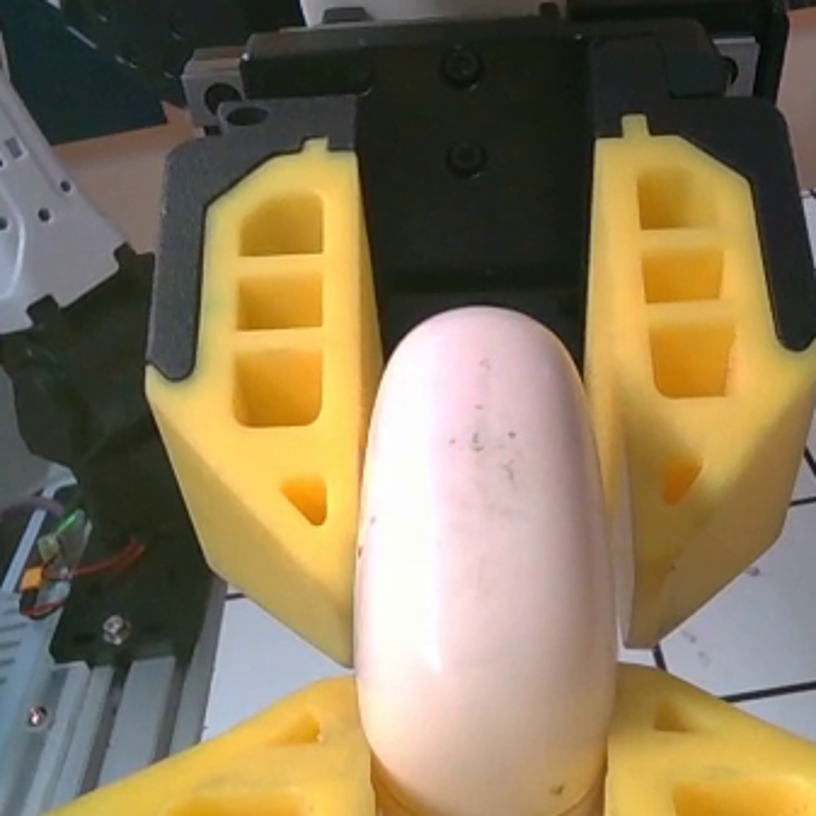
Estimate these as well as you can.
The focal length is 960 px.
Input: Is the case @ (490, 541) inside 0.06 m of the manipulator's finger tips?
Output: yes
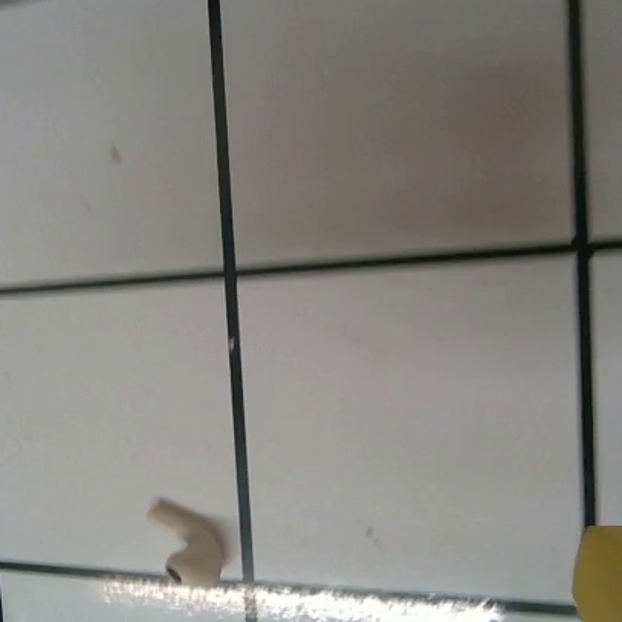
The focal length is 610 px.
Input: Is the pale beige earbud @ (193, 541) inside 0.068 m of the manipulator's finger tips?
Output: no
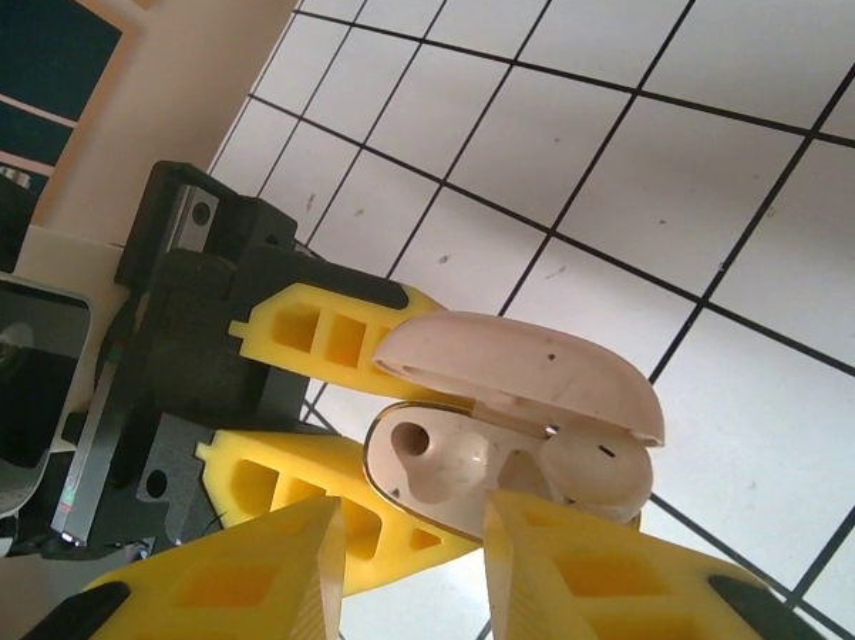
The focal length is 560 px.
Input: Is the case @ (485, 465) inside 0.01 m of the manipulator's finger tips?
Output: no
